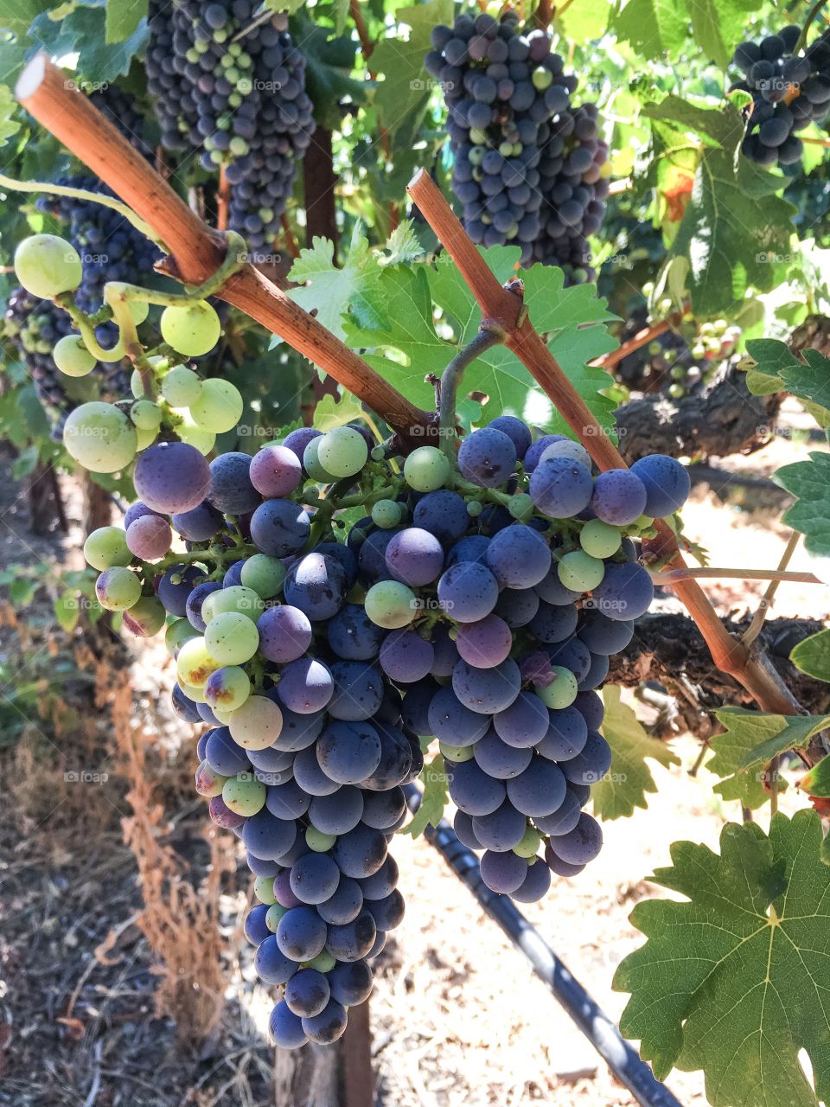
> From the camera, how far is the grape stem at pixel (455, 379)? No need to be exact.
Approx. 224 mm
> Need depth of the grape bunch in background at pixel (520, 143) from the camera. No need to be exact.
Approx. 480 mm
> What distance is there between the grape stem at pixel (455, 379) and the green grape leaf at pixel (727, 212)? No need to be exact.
Approx. 334 mm
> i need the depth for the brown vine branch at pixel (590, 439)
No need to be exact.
Approx. 239 mm
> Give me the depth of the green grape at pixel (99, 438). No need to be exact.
Approx. 184 mm
